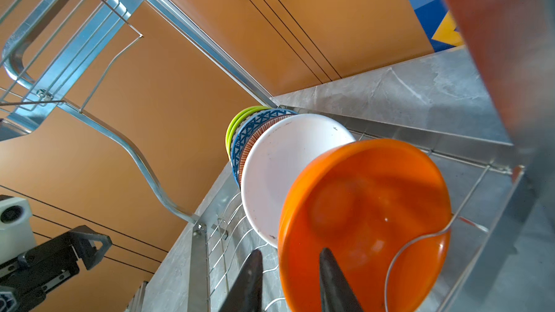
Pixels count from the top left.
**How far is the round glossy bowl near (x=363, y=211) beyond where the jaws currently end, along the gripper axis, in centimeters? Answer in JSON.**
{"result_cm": 5.8}

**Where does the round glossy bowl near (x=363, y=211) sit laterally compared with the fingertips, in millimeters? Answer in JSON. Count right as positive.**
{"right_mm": 55}

